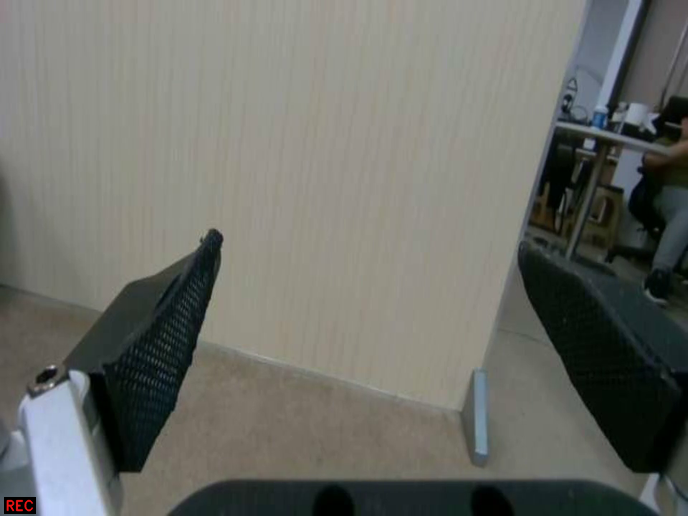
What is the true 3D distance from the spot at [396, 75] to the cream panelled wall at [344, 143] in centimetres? approx. 15.4 cm
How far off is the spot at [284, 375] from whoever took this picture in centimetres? approx. 88.7 cm
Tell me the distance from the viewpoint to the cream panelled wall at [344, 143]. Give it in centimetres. approx. 77.7 cm
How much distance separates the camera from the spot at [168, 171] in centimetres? approx. 80.3 cm
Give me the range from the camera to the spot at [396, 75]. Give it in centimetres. approx. 74.0 cm
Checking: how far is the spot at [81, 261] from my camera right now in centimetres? approx. 86.5 cm
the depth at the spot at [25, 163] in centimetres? approx. 80.7 cm
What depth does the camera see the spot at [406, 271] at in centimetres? approx. 84.2 cm
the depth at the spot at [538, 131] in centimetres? approx. 75.5 cm
